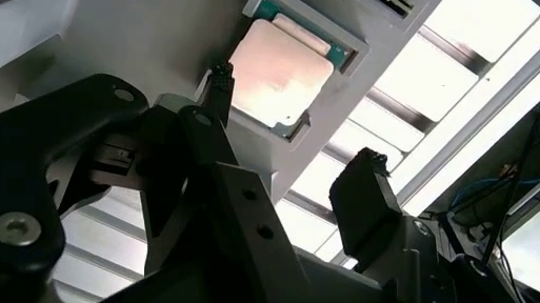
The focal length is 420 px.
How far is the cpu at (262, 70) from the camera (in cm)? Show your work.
Physical size ≈ 4.3 cm
Edge pixels: (233, 52), (311, 102)
Apparent size = √((311 - 233)² + (102 - 52)²) = 93 px
Depth = focal length · physical size / apparent size = 420 · 4.3 / 93 = 19.4 cm
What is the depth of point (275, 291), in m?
0.068
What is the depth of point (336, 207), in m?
0.146
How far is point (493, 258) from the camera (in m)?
1.173
